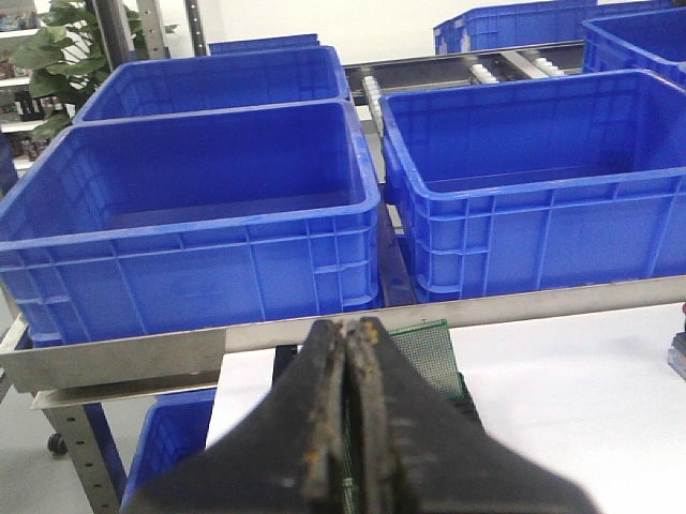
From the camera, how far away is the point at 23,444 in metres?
1.55

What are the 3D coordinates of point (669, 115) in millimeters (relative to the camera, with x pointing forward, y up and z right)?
(763, 170, 469)

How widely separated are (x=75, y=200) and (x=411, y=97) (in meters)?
0.51

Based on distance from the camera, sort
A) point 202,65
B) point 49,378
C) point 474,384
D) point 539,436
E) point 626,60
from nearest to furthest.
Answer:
point 539,436 < point 474,384 < point 49,378 < point 626,60 < point 202,65

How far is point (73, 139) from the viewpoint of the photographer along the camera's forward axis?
30.67 inches

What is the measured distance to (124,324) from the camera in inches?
24.31

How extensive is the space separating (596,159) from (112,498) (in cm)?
100.8

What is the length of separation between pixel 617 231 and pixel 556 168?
0.29 m

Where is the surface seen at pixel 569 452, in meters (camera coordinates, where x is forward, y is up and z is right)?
(0.461, -0.191, 0.196)

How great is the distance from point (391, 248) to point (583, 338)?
263 mm

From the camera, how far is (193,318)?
0.62 m

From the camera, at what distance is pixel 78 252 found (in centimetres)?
55.0

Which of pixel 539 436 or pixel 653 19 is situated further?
pixel 653 19

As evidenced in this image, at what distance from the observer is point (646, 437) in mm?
466

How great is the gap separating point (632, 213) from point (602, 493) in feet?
1.00

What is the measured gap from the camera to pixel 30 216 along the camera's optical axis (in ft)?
2.12

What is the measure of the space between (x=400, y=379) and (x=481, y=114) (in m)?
0.79

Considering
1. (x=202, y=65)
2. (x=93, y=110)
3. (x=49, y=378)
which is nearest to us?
(x=49, y=378)

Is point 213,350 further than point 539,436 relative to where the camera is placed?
Yes

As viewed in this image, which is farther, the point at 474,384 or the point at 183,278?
the point at 183,278

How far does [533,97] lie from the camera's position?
812 millimetres

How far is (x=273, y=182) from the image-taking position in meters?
0.87

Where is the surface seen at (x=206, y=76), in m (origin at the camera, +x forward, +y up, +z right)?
(1.058, 0.314, -0.276)
